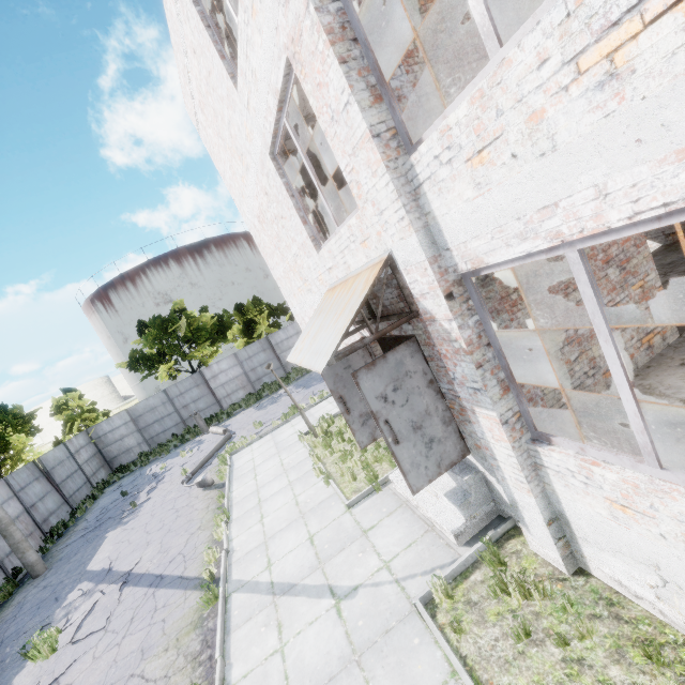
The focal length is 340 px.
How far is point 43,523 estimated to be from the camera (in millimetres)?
16812

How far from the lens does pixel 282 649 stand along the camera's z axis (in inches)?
209

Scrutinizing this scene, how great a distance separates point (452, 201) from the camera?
3.28 meters

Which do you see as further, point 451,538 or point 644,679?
point 451,538

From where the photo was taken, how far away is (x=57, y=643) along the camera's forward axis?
8.29 m

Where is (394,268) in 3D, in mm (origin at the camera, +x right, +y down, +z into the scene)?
(716, -1027, 4727)

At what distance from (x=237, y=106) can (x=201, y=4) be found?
1.69m

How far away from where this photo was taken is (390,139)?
141 inches

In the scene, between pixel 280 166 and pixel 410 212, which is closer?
pixel 410 212

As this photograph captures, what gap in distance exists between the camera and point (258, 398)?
24.6 meters

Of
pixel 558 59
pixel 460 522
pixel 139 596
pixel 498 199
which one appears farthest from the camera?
pixel 139 596

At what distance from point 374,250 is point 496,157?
2.55m

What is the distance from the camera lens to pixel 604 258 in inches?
211

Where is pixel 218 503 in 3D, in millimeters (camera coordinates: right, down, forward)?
(-4131, 5383, 11445)

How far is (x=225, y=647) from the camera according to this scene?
5.87 m

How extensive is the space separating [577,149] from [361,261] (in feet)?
12.2

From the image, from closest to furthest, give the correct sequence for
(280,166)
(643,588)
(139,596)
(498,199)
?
(498,199) → (643,588) → (280,166) → (139,596)

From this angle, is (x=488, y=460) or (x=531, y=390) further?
(x=488, y=460)

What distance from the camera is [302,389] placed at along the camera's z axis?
70.3 ft

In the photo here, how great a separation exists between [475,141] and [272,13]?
3649mm

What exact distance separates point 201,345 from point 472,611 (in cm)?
2739

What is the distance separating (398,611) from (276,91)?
317 inches

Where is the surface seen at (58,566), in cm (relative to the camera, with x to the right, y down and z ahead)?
(-1079, 851, 1300)
